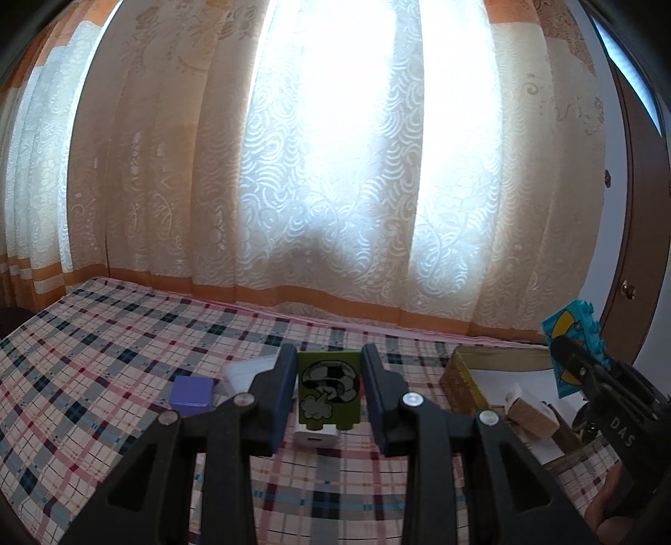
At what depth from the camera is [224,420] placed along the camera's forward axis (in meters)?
0.067

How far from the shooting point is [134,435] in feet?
0.484

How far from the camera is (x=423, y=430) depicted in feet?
0.201

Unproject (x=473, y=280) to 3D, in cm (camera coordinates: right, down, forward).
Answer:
(24.2, -1.0, 37.8)

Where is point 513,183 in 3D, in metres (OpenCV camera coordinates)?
(0.320, -0.179, 0.332)

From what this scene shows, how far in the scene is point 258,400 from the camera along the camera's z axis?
78mm

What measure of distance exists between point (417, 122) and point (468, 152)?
90mm

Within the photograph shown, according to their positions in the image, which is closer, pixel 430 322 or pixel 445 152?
pixel 445 152

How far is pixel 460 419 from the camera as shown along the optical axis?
2.67 inches

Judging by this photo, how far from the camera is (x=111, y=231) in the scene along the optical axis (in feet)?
1.176

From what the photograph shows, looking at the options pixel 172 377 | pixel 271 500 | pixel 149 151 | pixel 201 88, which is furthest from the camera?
pixel 149 151

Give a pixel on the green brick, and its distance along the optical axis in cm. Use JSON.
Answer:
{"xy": [328, 388], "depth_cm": 11.1}

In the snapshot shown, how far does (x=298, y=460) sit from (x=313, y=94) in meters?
0.444

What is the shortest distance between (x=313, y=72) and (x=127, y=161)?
13.73 inches

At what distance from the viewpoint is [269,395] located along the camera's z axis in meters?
0.081

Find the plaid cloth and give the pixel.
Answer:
[96,335]

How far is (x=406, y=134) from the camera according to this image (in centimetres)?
29.0

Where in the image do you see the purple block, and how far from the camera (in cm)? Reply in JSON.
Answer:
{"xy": [192, 391], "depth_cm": 19.7}

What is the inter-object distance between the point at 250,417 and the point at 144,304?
0.395 m

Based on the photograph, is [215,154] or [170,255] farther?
[170,255]

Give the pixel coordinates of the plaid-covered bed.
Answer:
(105, 356)
